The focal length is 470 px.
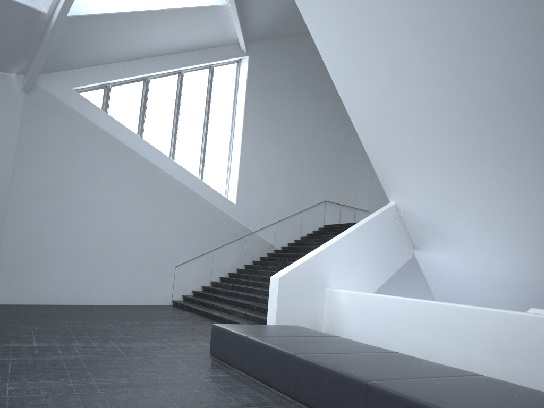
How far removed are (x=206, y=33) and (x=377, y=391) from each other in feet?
48.0

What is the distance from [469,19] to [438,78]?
1592 mm

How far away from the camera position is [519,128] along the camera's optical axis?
332 inches

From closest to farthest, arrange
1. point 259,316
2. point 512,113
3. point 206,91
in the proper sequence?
point 512,113, point 259,316, point 206,91

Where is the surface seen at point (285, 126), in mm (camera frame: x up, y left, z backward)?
(3214, -541, -19590)

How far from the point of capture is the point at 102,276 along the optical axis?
13870mm

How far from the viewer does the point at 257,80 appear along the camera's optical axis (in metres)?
18.6

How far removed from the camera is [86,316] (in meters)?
10.9

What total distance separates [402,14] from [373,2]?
683 mm

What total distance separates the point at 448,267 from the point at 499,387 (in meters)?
11.4

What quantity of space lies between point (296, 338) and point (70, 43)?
1050 cm

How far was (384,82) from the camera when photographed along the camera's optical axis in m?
10.4

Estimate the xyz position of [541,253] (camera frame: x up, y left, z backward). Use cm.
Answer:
(-112, -608, -1065)

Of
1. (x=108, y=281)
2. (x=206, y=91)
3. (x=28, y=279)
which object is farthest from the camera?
(x=206, y=91)

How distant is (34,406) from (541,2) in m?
7.79

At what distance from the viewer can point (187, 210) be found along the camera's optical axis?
16.0 m

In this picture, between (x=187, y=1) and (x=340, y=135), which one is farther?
(x=340, y=135)

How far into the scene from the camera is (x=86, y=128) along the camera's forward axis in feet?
45.0

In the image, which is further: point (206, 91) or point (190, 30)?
point (206, 91)

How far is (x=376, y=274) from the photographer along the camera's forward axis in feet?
43.5

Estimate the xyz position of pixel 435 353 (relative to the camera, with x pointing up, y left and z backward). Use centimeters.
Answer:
(-252, -277, -797)

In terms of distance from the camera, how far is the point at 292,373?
15.9ft

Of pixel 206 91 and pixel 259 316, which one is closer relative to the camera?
pixel 259 316
